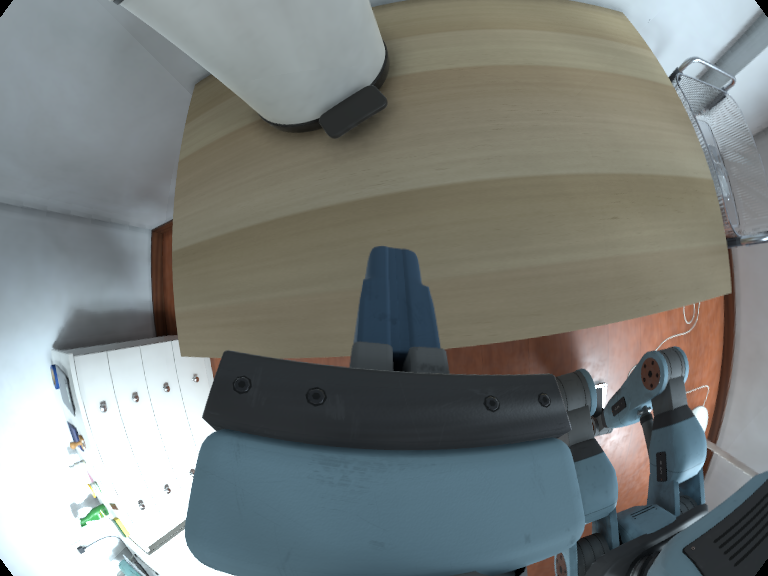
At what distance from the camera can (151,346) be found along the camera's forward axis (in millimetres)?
938

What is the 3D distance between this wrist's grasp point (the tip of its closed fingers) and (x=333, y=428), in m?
0.085

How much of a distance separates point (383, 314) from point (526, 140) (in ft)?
1.226

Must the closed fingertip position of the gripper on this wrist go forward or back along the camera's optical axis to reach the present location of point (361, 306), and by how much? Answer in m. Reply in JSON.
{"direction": "back", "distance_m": 0.041}

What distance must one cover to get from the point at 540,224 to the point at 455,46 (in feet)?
1.091

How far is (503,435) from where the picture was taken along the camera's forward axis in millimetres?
58

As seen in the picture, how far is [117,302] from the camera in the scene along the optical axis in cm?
108.3

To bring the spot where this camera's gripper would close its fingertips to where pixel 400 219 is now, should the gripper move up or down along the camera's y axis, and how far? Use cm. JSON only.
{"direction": "up", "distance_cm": 8.5}

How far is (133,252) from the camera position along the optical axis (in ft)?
3.989

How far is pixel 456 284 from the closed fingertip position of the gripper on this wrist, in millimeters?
231

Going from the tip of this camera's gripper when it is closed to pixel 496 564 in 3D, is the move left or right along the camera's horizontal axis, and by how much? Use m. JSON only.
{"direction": "right", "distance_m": 0.022}

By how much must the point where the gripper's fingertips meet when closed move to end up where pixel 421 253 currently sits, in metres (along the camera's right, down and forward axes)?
(0.046, -0.040, 0.223)

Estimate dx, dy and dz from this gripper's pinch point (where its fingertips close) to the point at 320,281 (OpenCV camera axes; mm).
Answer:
(-89, -5, 252)

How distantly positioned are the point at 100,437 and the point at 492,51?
1.592 m

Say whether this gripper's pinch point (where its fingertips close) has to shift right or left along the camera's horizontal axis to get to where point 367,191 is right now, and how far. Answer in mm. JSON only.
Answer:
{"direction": "left", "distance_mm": 24}

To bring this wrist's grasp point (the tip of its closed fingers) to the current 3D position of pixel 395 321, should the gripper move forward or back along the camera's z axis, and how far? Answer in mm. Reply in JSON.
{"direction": "back", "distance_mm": 42}

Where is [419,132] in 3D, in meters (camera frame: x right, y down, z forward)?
(0.050, -0.219, 0.355)

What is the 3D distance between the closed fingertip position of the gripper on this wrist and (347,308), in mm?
250

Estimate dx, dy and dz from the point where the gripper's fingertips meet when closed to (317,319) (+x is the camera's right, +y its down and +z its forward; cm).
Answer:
(-9.4, 4.7, 25.2)

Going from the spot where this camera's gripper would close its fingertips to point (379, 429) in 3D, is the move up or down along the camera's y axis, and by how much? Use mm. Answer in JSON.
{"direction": "down", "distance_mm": 34}
